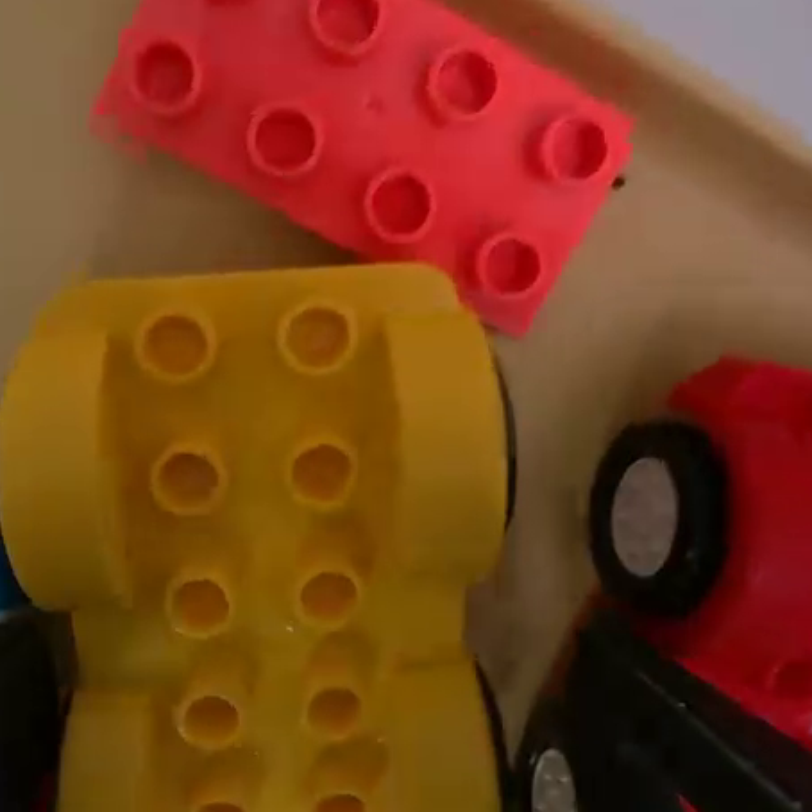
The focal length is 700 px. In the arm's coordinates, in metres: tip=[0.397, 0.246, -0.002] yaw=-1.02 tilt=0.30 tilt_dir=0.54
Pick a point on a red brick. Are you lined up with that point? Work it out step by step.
Red brick: at (369, 126)
Going straight down, the gripper lands at: (308, 660)
Offset right in the picture ≈ 0.008 m
Offset up in the picture ≈ 0.070 m
Picture right, in the arm's axes = (cos(yaw), sin(yaw)) = (cos(-1.02), sin(-1.02)) = (0.523, -0.852)
Picture up, in the arm's axes = (-sin(yaw), cos(yaw)) = (0.852, 0.523)
Move = offset right × picture right + offset up × picture up = 0.008 × (0.523, -0.852) + 0.070 × (0.852, 0.523) = (0.064, 0.030) m
Goal = tip + move = (0.397, 0.246) + (0.064, 0.030) = (0.461, 0.276) m
Length of the move = √(0.064² + 0.030²) = 0.071 m
Lined up (within 0.02 m)? 0.071 ≥ 0.02, so no
